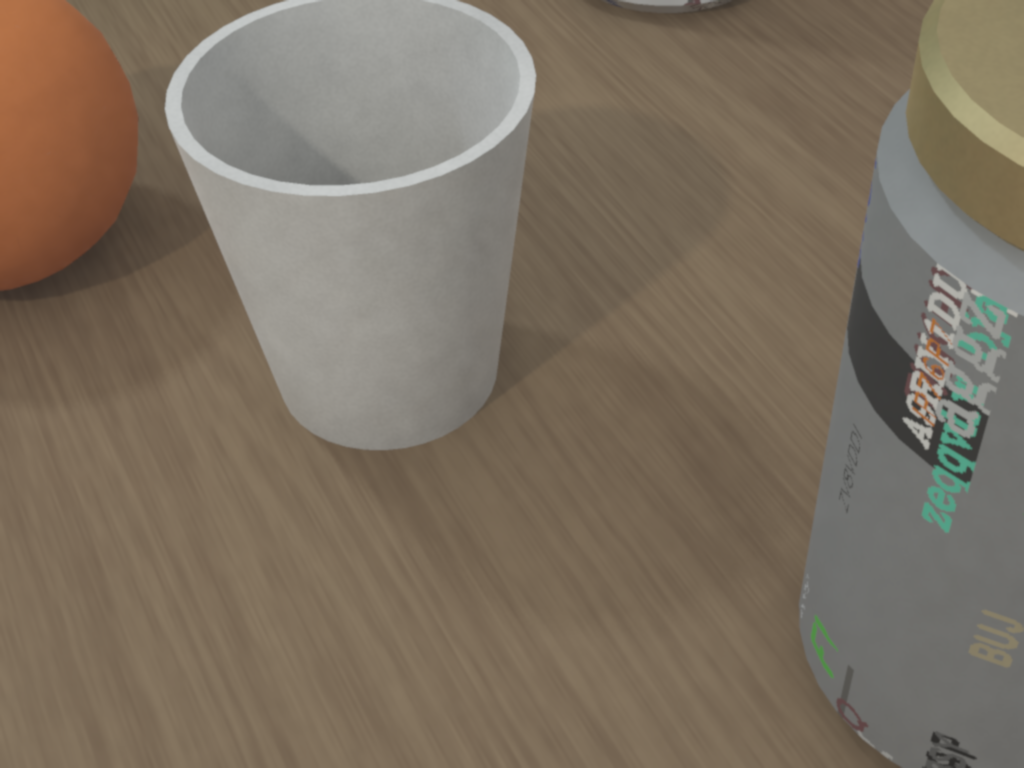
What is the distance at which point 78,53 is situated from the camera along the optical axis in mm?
330

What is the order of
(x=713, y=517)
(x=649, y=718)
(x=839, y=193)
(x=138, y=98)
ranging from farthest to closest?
(x=138, y=98), (x=839, y=193), (x=713, y=517), (x=649, y=718)

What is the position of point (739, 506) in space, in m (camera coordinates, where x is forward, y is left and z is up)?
(0.304, -0.048, -0.026)

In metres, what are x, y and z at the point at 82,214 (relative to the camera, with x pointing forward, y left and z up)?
(0.336, 0.099, 0.039)

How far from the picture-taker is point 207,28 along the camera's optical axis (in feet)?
1.47

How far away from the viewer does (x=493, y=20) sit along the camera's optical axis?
0.30 metres

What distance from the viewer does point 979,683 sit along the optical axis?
22.7 centimetres

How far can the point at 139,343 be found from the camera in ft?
1.14

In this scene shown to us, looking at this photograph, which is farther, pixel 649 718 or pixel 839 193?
pixel 839 193

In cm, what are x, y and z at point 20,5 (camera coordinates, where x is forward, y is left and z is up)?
(32.7, 11.1, 8.5)

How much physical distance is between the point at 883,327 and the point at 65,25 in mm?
213

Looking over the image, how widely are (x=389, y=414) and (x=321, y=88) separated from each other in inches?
2.86

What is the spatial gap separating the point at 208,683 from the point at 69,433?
0.08 meters

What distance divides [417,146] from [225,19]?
6.12 inches

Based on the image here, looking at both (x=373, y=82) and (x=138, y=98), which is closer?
(x=373, y=82)

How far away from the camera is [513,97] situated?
290 mm

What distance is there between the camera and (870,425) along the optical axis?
0.22 metres

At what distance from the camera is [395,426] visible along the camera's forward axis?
1.025 feet

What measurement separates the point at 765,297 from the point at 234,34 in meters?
0.14

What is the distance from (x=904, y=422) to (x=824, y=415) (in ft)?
0.38

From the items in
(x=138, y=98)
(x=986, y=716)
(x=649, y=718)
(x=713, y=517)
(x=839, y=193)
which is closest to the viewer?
(x=986, y=716)

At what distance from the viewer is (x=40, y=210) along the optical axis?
12.85 inches

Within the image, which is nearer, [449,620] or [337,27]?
[449,620]
